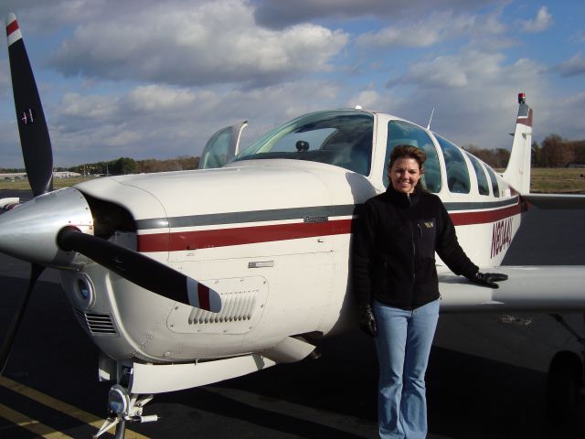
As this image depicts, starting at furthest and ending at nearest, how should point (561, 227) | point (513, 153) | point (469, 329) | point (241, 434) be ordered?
point (561, 227) → point (513, 153) → point (469, 329) → point (241, 434)

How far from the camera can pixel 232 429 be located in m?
3.93

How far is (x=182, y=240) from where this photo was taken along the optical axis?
8.76ft

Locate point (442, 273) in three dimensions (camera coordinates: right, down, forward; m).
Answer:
(1.13, 0.41, 4.07)

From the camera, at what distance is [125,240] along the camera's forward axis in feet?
8.89

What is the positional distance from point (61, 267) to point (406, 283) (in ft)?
6.01

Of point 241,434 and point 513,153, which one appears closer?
point 241,434

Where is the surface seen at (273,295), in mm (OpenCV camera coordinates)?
(-102, 415, 2949)

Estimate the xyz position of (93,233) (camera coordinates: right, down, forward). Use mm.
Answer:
(-999, 71, 2725)

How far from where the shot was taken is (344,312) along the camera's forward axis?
3.28 metres

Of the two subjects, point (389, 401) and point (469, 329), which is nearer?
point (389, 401)

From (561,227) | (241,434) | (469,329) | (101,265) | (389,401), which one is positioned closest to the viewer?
(101,265)

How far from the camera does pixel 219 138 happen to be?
5.63 m

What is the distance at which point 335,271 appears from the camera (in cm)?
316

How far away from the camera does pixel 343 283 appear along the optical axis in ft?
10.5

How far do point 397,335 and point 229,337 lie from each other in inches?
37.2

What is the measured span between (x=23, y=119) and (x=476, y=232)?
387 cm

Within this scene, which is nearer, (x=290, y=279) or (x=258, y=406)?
(x=290, y=279)

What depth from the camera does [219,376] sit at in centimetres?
318

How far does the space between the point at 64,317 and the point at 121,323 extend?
490cm

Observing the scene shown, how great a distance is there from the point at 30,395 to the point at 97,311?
92.8 inches

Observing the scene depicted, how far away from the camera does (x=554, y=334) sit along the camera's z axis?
246 inches

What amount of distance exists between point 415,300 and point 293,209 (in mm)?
865
